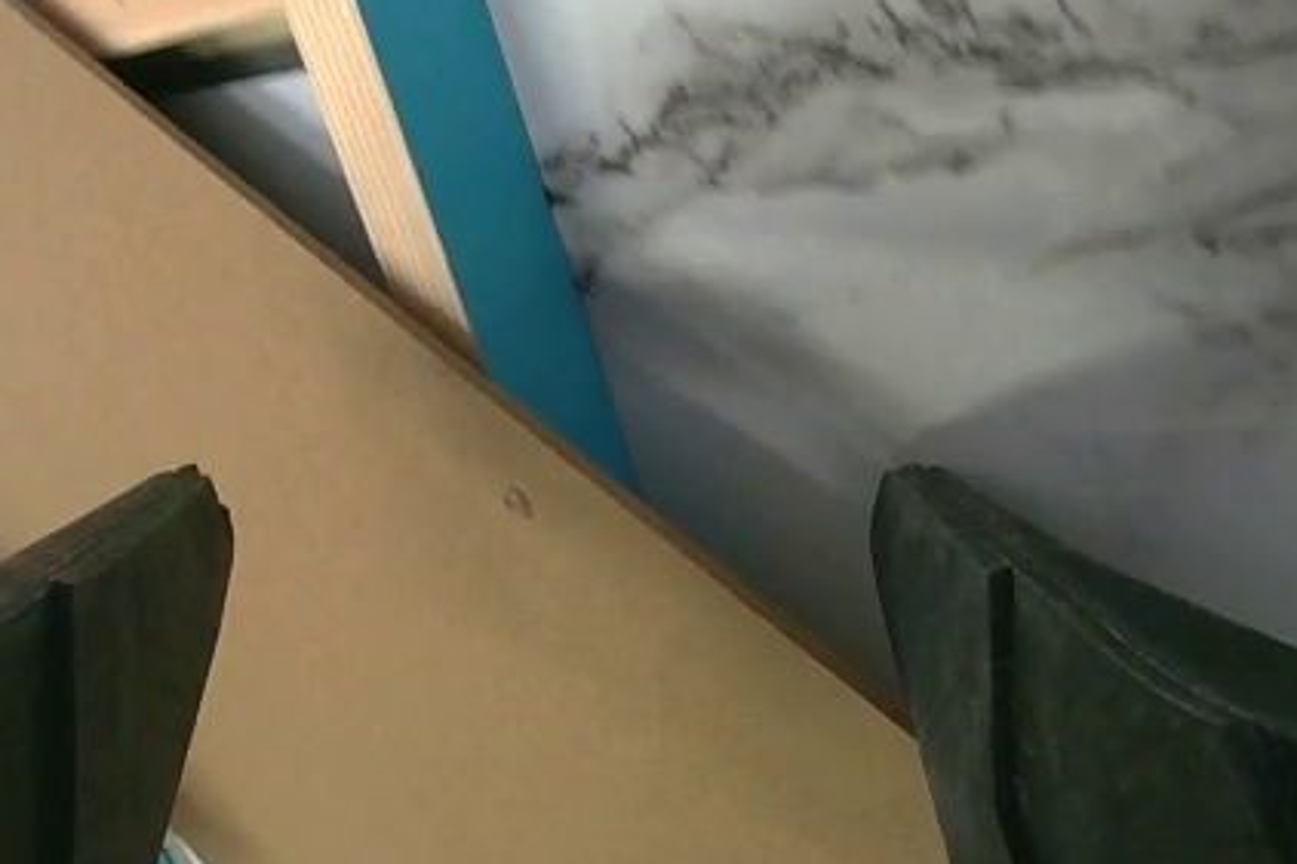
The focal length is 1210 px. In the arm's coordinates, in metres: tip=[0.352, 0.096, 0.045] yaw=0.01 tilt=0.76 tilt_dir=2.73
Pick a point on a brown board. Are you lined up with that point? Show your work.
Brown board: at (533, 791)
Where the gripper would land, going straight down: (595, 463)
Error right in the picture ≈ -0.014 m
Error up in the picture ≈ -0.077 m
Picture right, in the arm's axes = (cos(yaw), sin(yaw)) = (cos(0.01), sin(0.01)) = (1.000, 0.010)
Picture up, in the arm's axes = (-sin(yaw), cos(yaw)) = (-0.010, 1.000)
Move = error right × picture right + error up × picture up = -0.014 × (1.000, 0.010) + (-0.077) × (-0.010, 1.000) = (-0.013, -0.077) m
Target = tip + move = (0.352, 0.096) + (-0.013, -0.077) = (0.339, 0.019) m
Distance to move = √((-0.013)² + (-0.077)²) = 0.078 m
Lined up (within 0.02 m)? 0.078 ≥ 0.02, so no
